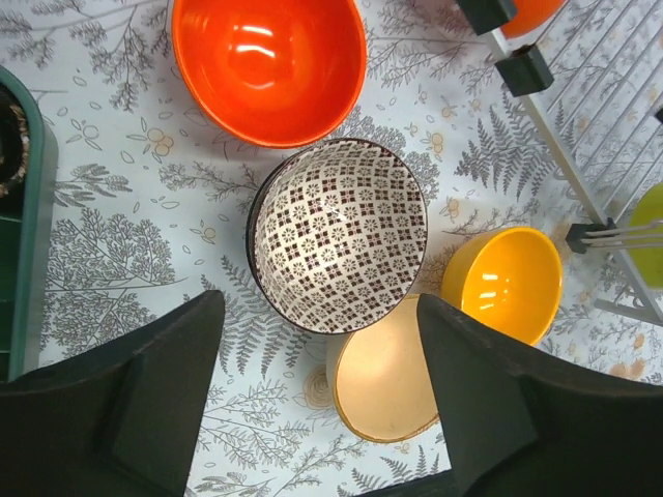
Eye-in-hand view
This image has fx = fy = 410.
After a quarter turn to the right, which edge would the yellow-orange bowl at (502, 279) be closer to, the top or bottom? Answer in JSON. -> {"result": "bottom"}
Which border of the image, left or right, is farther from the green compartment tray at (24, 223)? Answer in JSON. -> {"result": "right"}
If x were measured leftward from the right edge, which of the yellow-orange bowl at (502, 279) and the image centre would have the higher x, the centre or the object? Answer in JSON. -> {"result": "the centre"}
